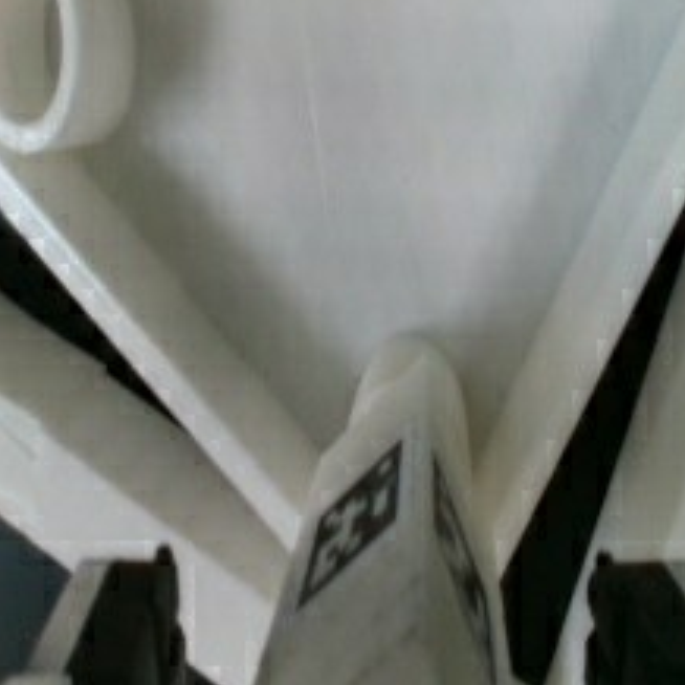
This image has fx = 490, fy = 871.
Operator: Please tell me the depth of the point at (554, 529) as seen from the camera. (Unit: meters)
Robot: The point at (554, 529) sits about 0.145 meters away.
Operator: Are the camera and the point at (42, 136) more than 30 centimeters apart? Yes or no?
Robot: no
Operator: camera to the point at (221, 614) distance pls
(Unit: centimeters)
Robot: Approximately 13.8 centimeters.
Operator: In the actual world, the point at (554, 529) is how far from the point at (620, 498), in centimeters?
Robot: Estimated: 2.3 centimeters.
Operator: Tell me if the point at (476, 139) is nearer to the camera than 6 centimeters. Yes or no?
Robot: no
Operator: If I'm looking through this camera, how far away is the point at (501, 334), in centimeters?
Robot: The camera is 14.0 centimeters from the point at (501, 334).
